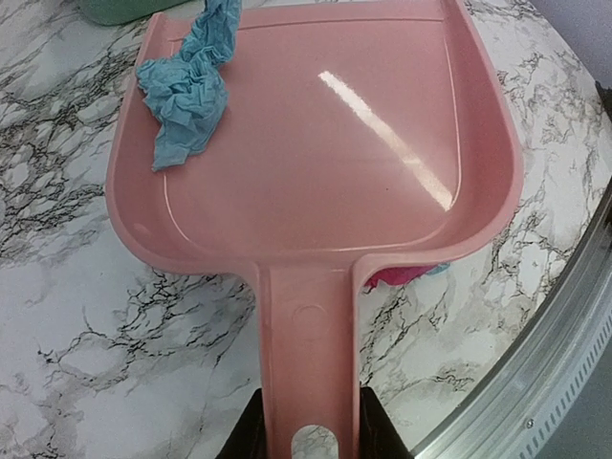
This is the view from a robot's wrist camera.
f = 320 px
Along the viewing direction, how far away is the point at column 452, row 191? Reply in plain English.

Roughly 0.110 meters from the viewpoint.

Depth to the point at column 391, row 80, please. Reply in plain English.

Roughly 0.118 meters from the viewpoint.

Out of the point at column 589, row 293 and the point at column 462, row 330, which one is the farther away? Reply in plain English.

My answer is the point at column 589, row 293.

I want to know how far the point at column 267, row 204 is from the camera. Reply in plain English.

It's 0.117 meters away.

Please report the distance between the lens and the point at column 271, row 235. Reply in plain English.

I'd say 0.115 meters.

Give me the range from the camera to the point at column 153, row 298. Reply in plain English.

Depth: 0.197 meters.

